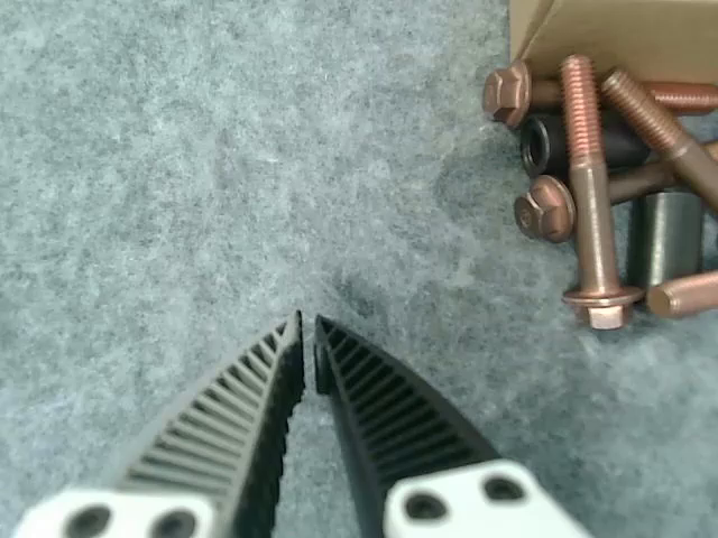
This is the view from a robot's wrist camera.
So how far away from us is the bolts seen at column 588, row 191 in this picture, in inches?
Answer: around 5.0 inches
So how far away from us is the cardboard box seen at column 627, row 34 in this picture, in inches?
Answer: around 5.1 inches
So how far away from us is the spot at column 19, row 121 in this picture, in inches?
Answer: around 6.0 inches
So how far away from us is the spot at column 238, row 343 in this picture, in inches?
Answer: around 5.5 inches
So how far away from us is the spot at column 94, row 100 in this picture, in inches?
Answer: around 6.0 inches
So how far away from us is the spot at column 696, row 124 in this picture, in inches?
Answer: around 5.8 inches
